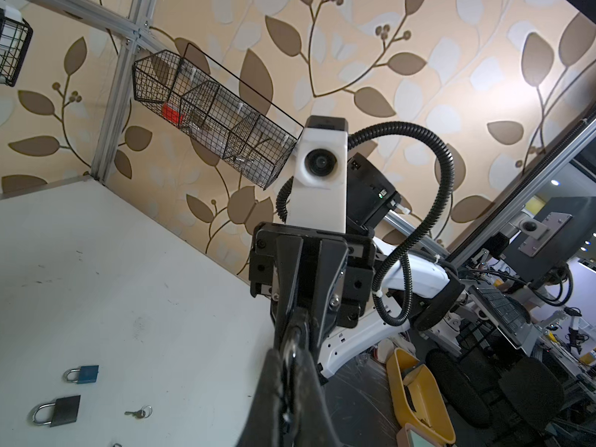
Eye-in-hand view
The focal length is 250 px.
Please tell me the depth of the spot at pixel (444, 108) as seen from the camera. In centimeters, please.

61.1 cm

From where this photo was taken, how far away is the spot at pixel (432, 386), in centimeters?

81.7 cm

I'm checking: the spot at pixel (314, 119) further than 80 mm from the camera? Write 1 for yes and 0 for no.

1

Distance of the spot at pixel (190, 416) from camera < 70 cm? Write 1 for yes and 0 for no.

1

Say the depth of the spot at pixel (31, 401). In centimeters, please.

34.3 cm

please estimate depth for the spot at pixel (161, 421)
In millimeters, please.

410 mm

